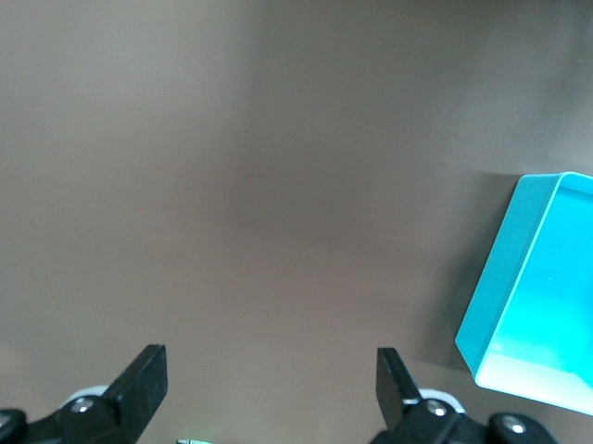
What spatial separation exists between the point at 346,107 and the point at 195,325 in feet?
1.413

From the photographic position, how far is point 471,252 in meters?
0.571

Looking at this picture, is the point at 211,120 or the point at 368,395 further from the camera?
the point at 368,395

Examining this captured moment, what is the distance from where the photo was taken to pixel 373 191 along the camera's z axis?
0.552m

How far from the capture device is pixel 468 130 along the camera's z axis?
0.530m

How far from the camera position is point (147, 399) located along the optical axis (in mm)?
130

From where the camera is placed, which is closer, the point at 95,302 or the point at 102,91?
the point at 102,91

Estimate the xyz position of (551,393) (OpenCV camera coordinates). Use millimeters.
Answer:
(385, 260, 541)

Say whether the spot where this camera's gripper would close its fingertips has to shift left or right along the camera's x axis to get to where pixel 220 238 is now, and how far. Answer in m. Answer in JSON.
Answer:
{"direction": "left", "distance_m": 0.115}

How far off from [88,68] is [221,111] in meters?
0.204

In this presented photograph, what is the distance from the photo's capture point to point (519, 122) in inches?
20.71

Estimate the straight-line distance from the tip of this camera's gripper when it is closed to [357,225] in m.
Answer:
0.417

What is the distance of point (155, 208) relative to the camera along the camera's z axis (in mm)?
564

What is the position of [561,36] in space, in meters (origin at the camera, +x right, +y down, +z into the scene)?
(0.369, -0.264, 0.500)

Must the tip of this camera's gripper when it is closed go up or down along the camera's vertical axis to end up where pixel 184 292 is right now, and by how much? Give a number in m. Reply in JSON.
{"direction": "down", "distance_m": 0.056}

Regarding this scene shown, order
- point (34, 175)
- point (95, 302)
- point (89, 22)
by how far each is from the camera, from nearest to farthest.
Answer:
point (89, 22)
point (34, 175)
point (95, 302)

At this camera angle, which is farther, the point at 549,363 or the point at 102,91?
the point at 549,363

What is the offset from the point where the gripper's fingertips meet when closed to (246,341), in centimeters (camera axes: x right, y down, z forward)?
(-7.8, 14.3, 44.9)

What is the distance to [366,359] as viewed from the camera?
24.24 inches

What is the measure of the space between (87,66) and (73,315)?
406 millimetres

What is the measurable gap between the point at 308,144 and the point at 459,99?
0.754 feet

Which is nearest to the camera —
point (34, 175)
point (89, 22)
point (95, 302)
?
point (89, 22)

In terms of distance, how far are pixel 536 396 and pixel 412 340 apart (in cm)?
18.6

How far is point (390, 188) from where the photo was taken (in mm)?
551

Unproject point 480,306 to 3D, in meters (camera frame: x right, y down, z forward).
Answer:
(0.282, 0.129, 0.552)

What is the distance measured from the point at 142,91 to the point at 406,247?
0.468 m

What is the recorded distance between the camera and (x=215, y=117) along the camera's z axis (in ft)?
1.745
